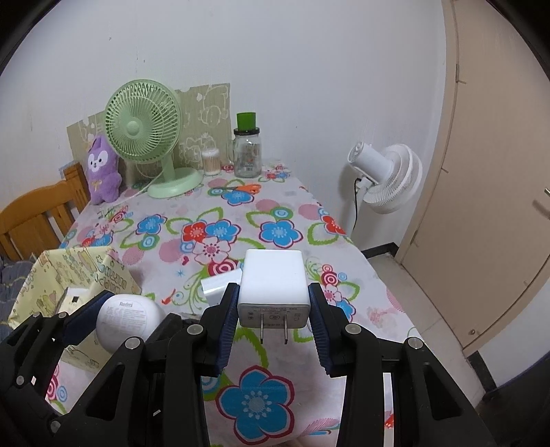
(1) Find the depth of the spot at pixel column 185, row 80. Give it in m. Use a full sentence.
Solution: Measured from the camera, the spot at pixel column 185, row 80 is 0.469m away.
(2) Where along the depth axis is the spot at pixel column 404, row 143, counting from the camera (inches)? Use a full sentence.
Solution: Relative to the camera, the spot at pixel column 404, row 143 sits at a depth of 32.0in.
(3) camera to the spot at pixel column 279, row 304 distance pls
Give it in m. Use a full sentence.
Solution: Looking through the camera, the spot at pixel column 279, row 304 is about 0.105m away.
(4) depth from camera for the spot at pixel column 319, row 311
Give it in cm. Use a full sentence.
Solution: Relative to the camera, the spot at pixel column 319, row 311 sits at a depth of 9.2cm.
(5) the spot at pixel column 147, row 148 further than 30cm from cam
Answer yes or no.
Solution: Yes
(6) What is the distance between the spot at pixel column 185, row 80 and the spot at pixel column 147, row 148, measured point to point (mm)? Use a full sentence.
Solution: The estimated distance from the spot at pixel column 147, row 148 to the spot at pixel column 185, row 80 is 278mm.
